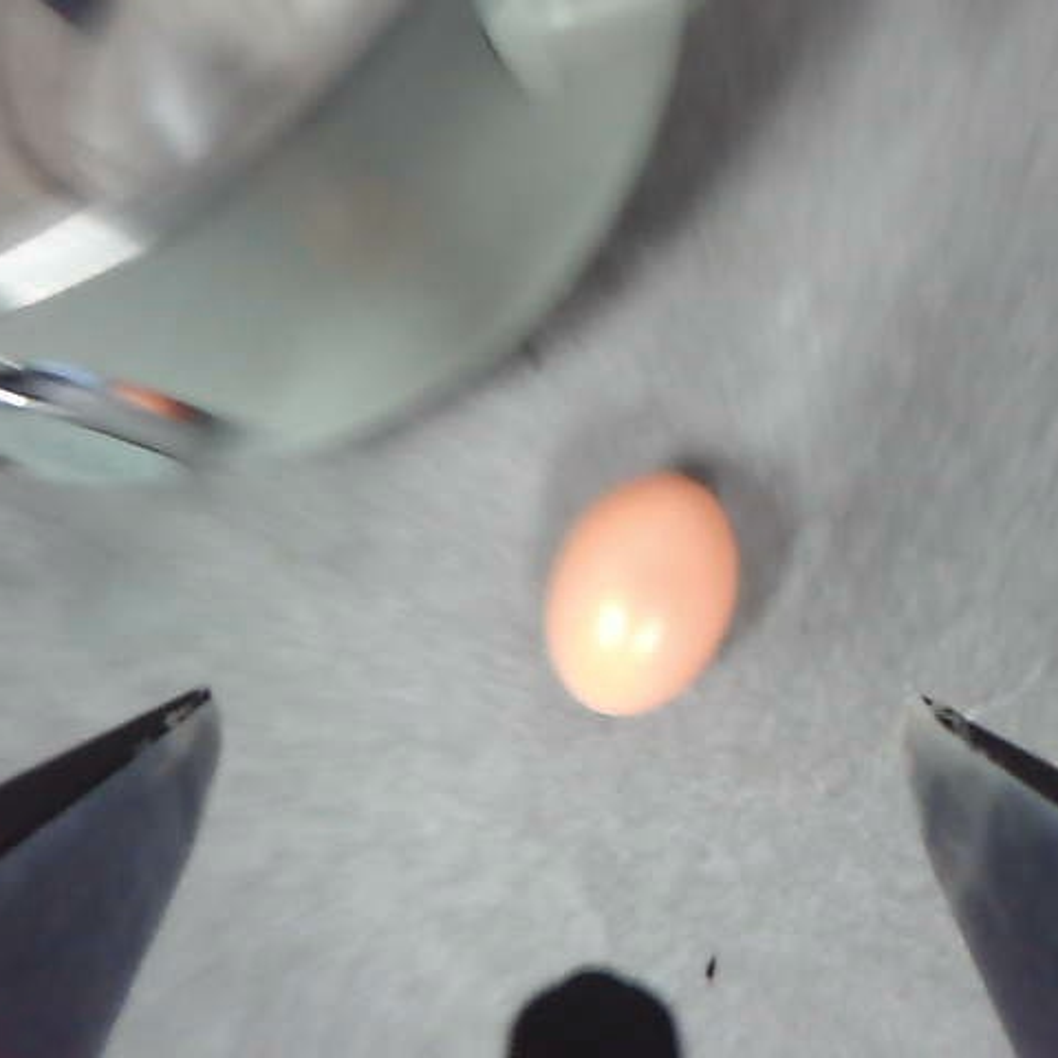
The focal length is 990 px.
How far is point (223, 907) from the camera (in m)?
0.278
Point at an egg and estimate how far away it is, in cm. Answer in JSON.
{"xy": [642, 591], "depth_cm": 22.7}
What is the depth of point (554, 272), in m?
0.240
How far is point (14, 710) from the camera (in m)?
0.299
